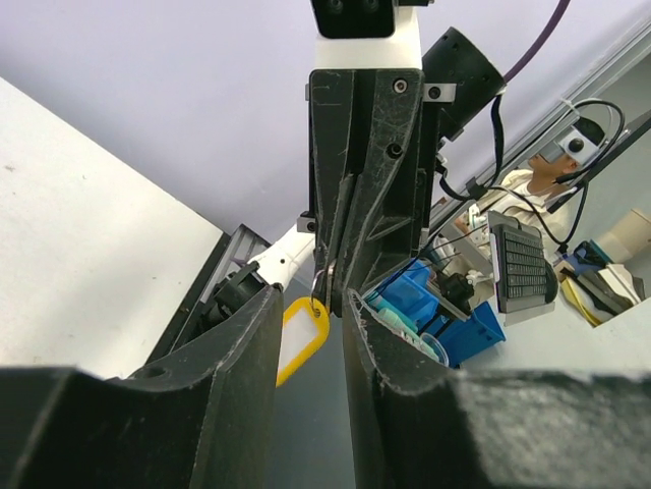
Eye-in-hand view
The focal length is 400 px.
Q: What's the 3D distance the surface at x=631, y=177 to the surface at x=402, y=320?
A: around 269.7 cm
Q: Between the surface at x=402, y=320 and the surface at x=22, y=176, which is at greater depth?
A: the surface at x=402, y=320
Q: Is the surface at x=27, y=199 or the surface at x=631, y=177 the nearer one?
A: the surface at x=27, y=199
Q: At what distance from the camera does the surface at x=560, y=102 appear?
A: around 66.1 cm
